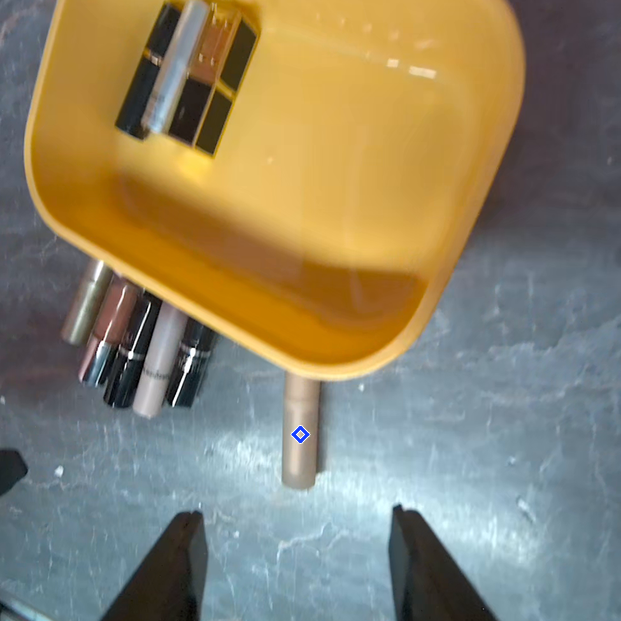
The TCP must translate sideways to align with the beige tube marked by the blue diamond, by 0.3 cm right.
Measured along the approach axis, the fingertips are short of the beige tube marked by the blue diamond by 12.2 cm.
